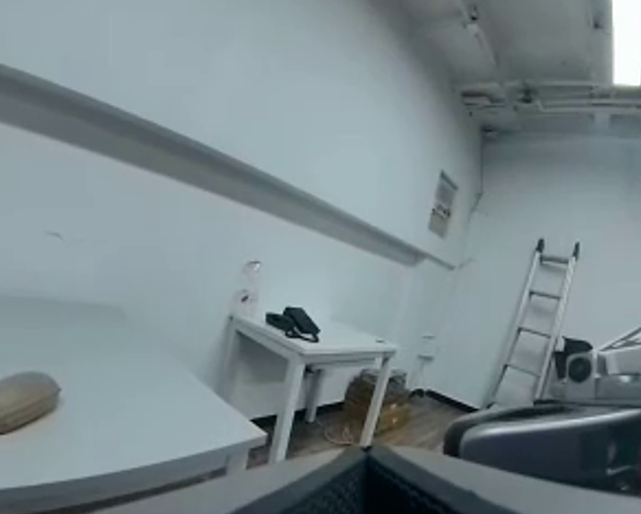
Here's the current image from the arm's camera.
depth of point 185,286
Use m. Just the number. 1.31
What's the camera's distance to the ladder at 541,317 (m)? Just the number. 2.31
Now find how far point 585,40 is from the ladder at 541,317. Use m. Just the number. 2.10
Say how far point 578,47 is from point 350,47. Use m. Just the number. 1.56
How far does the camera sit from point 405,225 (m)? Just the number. 2.13
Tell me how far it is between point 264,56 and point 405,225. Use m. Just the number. 1.32
